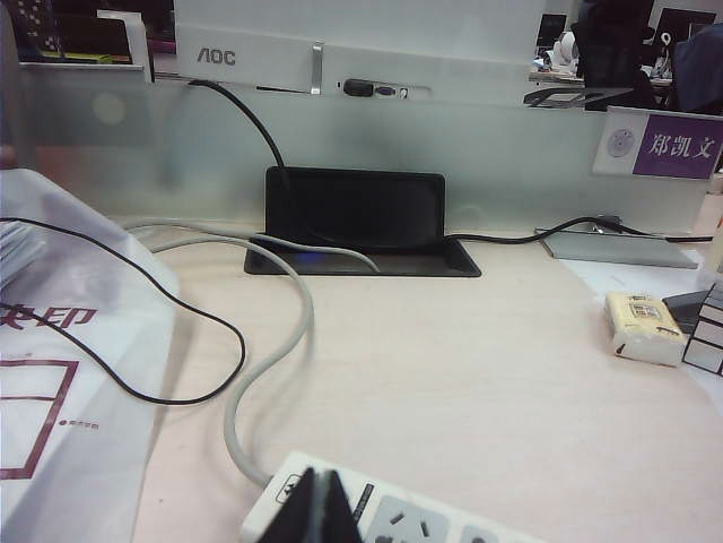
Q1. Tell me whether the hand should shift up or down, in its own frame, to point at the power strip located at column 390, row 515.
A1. Down

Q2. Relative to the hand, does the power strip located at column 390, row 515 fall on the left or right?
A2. Right

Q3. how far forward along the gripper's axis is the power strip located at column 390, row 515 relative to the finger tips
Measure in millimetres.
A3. 95 millimetres

